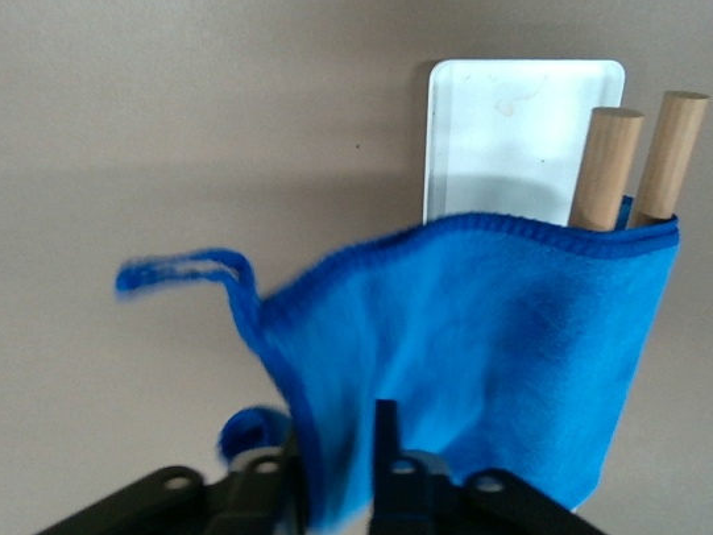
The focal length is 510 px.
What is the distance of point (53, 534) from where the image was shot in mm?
98

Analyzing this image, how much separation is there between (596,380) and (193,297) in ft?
0.79

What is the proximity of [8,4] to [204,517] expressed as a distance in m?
0.27

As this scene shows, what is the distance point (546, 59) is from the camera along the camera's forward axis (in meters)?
0.27

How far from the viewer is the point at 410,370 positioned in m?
0.18

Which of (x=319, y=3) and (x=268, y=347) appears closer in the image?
(x=268, y=347)

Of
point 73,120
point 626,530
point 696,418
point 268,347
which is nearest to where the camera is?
point 268,347

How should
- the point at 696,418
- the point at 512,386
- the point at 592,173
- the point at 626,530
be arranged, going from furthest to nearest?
the point at 626,530 > the point at 696,418 > the point at 512,386 > the point at 592,173

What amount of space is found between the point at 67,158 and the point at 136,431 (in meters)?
0.20

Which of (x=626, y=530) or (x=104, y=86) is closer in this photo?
(x=104, y=86)

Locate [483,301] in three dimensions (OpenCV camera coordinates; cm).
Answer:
(4.6, 1.2, 18.4)

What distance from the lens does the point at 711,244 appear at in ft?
1.08

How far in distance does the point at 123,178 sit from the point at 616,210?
256 mm

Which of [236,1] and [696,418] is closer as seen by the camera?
[236,1]

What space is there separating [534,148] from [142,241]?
0.24 metres

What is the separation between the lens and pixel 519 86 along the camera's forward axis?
27.4cm

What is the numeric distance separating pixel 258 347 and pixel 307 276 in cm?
2.6

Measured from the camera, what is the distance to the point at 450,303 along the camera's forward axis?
7.10 inches

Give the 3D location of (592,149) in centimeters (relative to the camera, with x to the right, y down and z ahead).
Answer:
(7.6, -3.8, 16.0)

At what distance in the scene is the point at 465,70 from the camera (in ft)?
0.88

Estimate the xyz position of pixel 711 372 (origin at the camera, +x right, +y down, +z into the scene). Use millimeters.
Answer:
(272, 80, 378)

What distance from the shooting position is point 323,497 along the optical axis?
138mm

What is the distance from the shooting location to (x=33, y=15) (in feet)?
0.84
